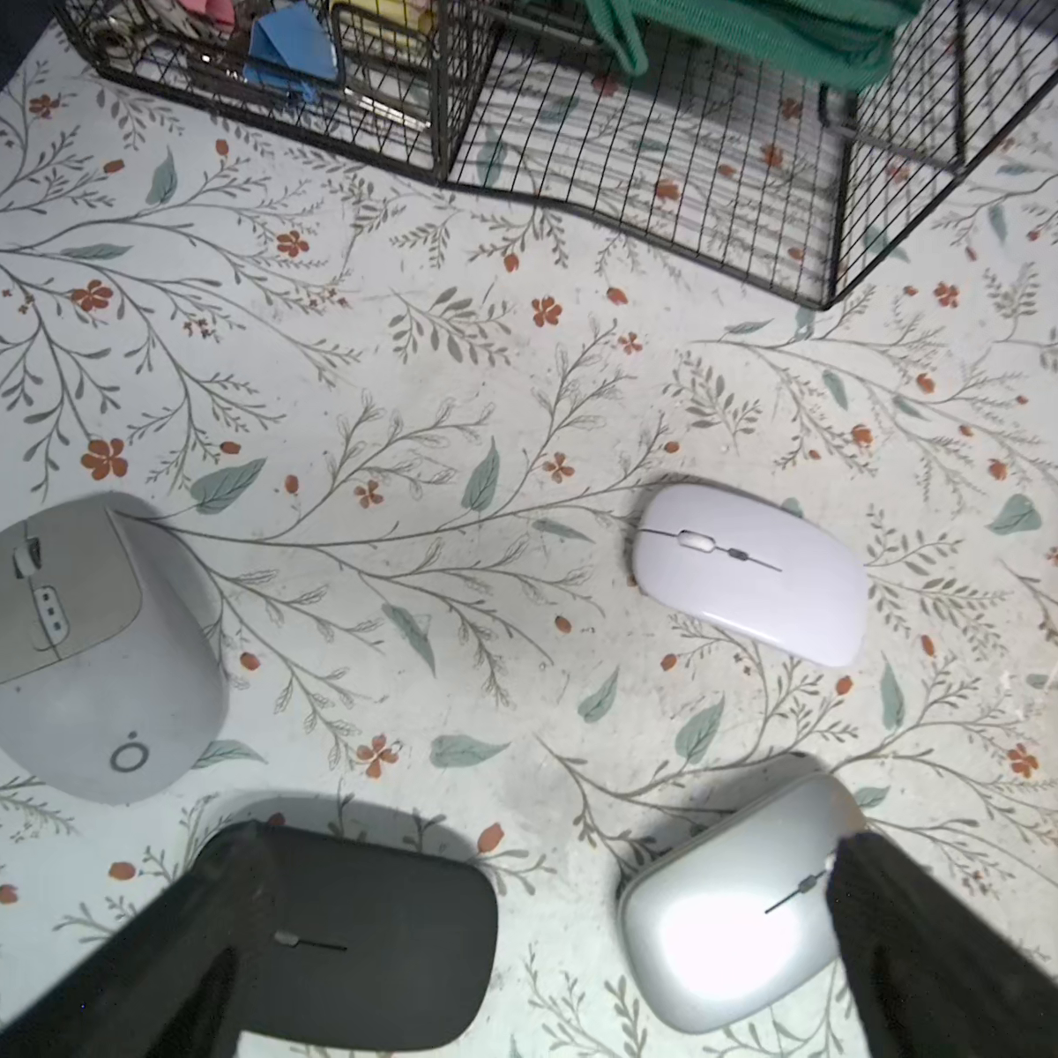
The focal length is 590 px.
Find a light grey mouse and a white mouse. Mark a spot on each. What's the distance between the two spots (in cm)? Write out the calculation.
Light grey mouse: at (724, 916), depth ≈ 21.7 cm
White mouse: at (83, 666), depth ≈ 19.8 cm
Gap in the image plane ≈ 23.7 cm
Depth gap = 21.7 - 19.8 = 1.9 cm
Straight-line distance = √(gap in the image plane² + depth gap²) = √(23.7² + 1.9²) = 23.8 cm
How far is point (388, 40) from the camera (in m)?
0.320
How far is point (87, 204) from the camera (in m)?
0.282
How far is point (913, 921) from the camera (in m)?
0.074
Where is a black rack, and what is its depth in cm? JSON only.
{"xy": [777, 178], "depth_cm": 34.6}
